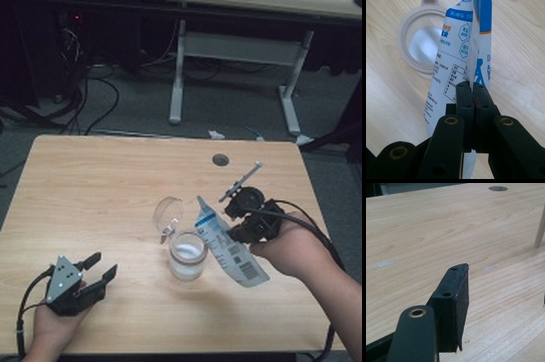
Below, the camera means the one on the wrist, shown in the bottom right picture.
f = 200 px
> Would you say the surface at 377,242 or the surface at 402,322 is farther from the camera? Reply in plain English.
The surface at 377,242, I'd say.
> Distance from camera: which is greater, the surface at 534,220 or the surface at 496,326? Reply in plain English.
I think the surface at 534,220.
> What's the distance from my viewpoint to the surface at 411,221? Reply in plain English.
I'd estimate 348 millimeters.
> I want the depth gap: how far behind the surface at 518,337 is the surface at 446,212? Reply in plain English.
219 millimeters more distance.
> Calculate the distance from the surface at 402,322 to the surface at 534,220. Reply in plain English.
They're about 323 millimeters apart.
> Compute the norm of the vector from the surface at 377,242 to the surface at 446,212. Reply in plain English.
Roughly 138 millimeters.
